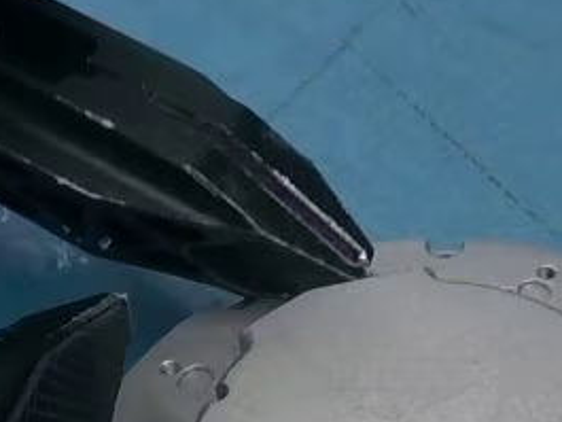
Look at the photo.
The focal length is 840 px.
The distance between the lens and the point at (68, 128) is 12 centimeters.
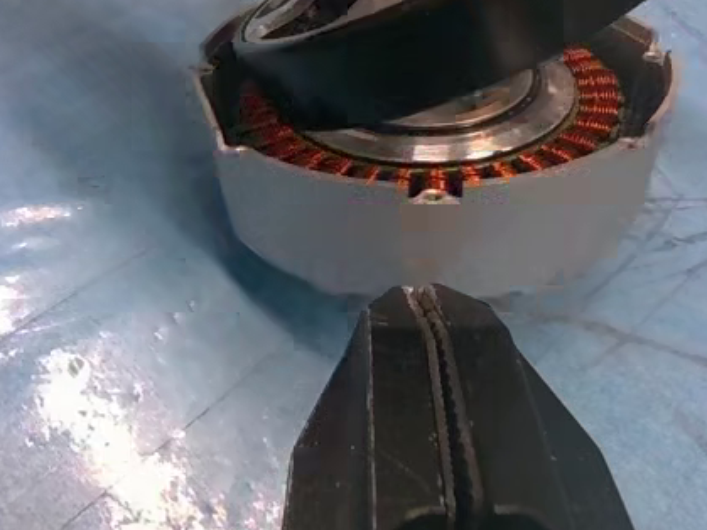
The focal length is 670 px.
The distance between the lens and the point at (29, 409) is 12 centimeters.
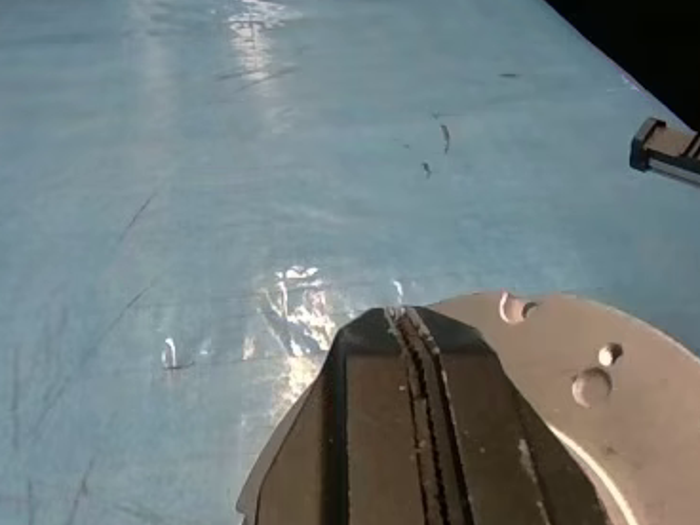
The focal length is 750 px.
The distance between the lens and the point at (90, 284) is 27 centimeters.
